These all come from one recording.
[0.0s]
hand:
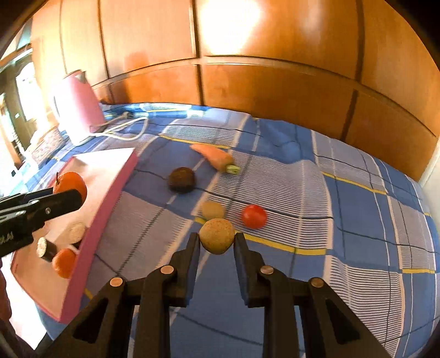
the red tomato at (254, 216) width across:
3.1 cm.
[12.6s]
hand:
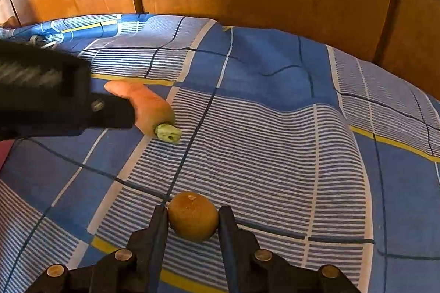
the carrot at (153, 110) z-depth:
16.0 cm.
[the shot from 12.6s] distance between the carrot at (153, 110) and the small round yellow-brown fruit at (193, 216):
8.6 cm.
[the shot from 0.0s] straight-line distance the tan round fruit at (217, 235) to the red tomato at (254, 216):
8.3 cm.
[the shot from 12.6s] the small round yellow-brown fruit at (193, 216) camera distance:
10.8 cm.
